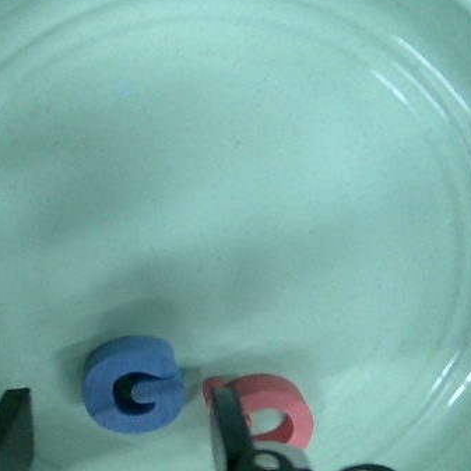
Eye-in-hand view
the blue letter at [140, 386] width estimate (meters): 0.031
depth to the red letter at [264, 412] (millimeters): 173
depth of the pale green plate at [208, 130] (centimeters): 14.6
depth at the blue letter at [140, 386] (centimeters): 16.4
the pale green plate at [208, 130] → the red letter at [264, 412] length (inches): 3.6
